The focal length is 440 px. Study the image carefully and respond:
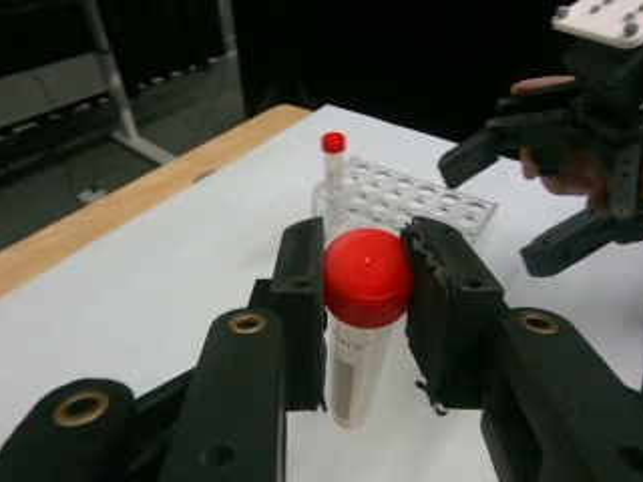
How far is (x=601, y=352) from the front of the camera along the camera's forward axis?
1.166 ft

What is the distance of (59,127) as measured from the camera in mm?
2009

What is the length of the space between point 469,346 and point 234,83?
251.3cm

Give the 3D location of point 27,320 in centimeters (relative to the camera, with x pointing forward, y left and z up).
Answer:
(38.9, 26.3, -7.1)

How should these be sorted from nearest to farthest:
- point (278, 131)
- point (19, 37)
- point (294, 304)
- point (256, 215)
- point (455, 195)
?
point (294, 304) < point (455, 195) < point (256, 215) < point (278, 131) < point (19, 37)

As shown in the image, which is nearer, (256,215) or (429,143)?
(256,215)

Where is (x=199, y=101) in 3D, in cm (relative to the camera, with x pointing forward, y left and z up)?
(222.0, 61.8, 71.1)

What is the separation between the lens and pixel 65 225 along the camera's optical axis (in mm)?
521

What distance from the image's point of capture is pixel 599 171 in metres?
0.257

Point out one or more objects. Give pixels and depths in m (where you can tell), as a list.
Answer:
- red cap (366, 276): 0.086 m
- clear plastic rack (422, 197)

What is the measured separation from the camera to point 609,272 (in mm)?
423

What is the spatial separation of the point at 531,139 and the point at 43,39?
2088mm

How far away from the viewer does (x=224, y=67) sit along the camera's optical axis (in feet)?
8.483

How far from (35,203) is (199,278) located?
4.883 ft

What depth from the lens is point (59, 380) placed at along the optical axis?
0.343 metres

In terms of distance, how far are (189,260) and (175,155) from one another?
1.468 m

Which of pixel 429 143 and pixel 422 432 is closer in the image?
pixel 422 432

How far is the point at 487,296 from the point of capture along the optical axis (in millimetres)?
69
